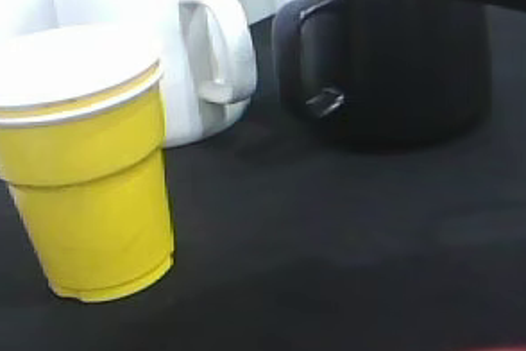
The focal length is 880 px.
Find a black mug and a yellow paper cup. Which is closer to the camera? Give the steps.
Black mug: pixel (385, 70), depth ~ 38.5 cm
Yellow paper cup: pixel (63, 108), depth ~ 27.7 cm
Comparison: 27.7 < 38.5
Answer: yellow paper cup
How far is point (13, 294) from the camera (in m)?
0.330
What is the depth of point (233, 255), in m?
0.336
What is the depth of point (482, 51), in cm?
40.3
